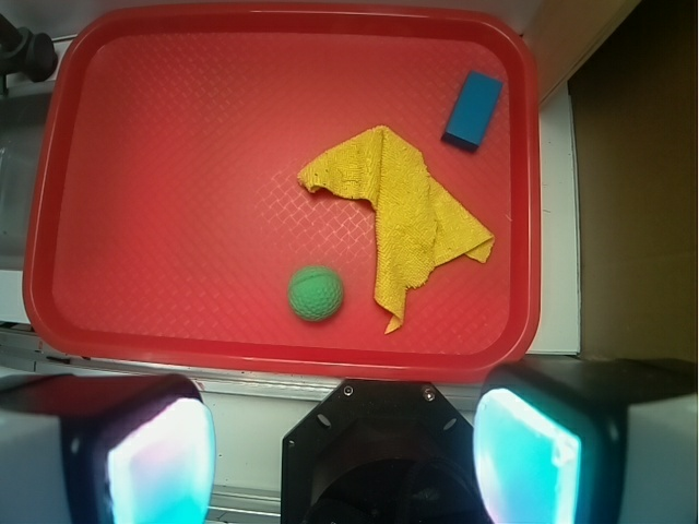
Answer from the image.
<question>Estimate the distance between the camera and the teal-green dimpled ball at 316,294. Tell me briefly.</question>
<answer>Around 25.2cm.</answer>
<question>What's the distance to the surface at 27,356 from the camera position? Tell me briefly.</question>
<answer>Roughly 29.0cm.</answer>
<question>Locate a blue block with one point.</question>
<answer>473,108</answer>
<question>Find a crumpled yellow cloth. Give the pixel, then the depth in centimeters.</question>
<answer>409,212, 28.0cm</answer>
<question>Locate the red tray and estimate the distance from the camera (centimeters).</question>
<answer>64,164, 30.1cm</answer>
